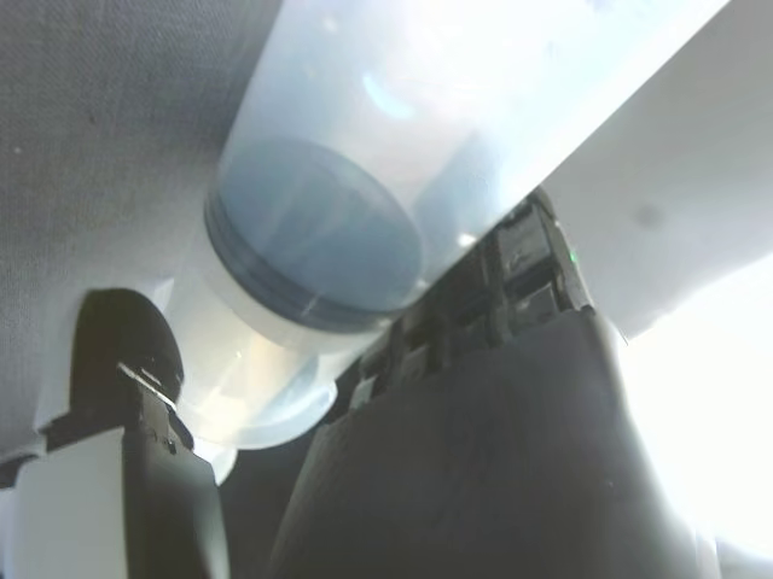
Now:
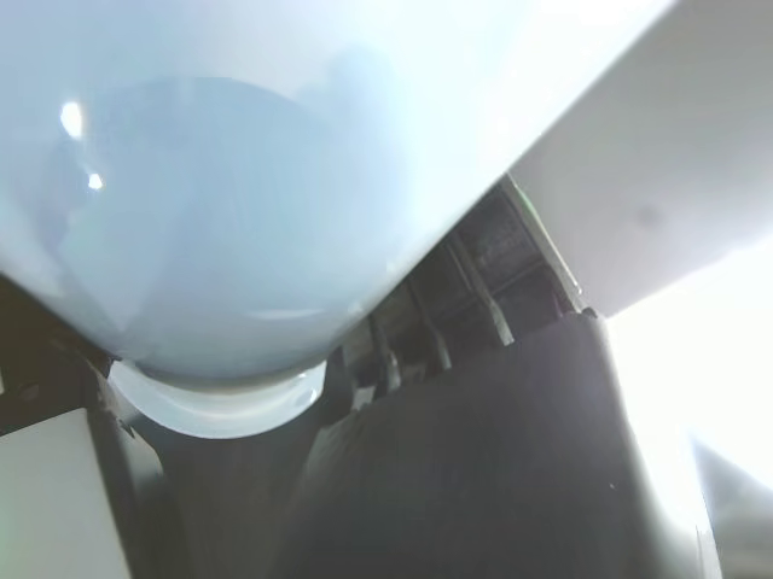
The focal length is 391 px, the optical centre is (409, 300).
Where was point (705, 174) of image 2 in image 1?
[635, 259]
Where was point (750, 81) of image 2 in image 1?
[659, 183]
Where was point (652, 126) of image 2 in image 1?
[585, 220]
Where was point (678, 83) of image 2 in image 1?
[601, 186]
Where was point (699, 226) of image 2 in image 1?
[638, 303]
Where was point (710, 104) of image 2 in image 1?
[630, 202]
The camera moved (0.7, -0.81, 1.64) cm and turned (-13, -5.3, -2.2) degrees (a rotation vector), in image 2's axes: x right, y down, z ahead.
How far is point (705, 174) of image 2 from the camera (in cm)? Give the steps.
Match in image 1: (635, 259)
Lens distortion: small
With the camera's turn undone = (635, 259) rotated by (13, 5.3, 2.2) degrees = (703, 170)
Disparity in y = 170 - 174 = -4 px, too small to triangulate
Depth ≈ 41.1 cm
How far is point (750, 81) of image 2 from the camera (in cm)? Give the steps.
Match in image 1: (659, 183)
Lens distortion: too large to triangulate
Depth ≈ 35.4 cm
